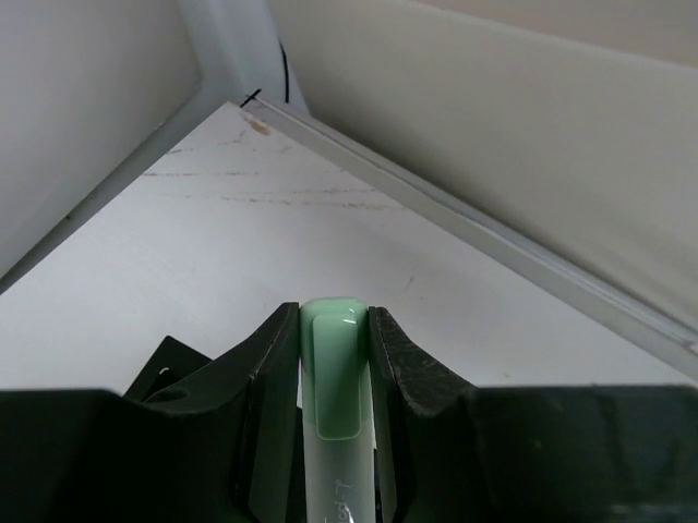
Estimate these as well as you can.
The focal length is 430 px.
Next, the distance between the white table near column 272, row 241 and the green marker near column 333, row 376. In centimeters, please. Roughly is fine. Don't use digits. Twenty-nine centimetres
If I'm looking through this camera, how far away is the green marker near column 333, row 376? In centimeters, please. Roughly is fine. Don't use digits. Thirteen centimetres
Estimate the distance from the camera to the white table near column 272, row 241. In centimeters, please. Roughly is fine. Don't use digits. Forty-one centimetres
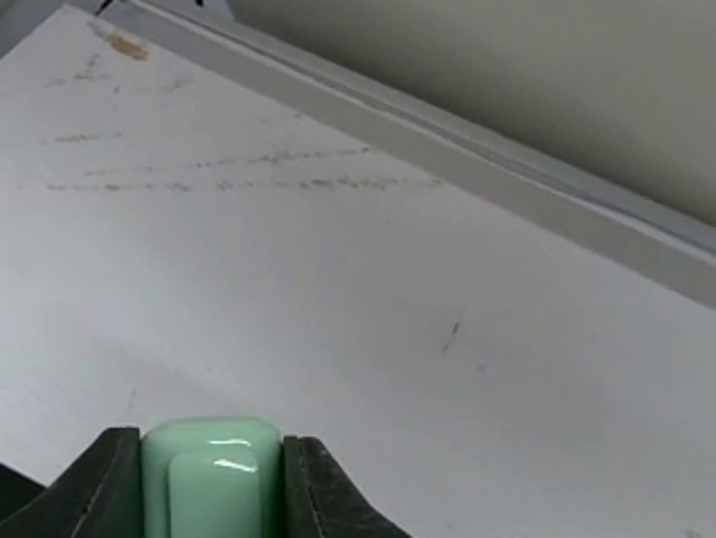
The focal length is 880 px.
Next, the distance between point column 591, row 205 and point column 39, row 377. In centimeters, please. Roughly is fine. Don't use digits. Twenty-five centimetres
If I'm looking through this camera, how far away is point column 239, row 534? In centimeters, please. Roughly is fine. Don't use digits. Thirteen centimetres
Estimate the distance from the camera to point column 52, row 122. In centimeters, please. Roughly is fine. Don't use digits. Forty-four centimetres
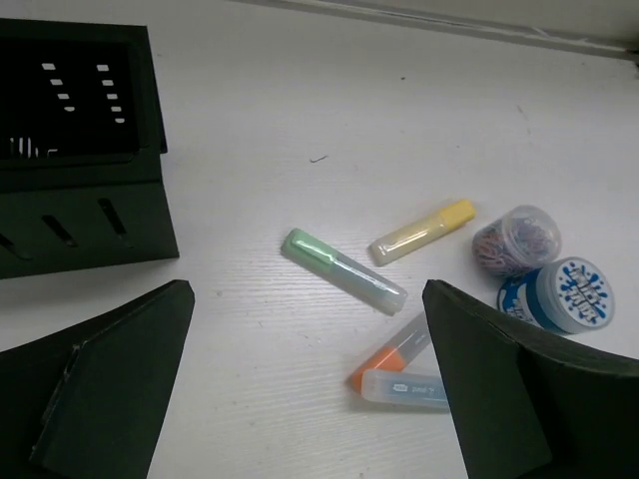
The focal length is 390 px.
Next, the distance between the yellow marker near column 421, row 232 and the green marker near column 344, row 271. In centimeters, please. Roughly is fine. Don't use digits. Nine centimetres
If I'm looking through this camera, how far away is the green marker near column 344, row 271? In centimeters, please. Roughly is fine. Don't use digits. Thirty-four centimetres
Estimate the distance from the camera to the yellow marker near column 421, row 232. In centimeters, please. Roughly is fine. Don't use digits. Thirty-seven centimetres
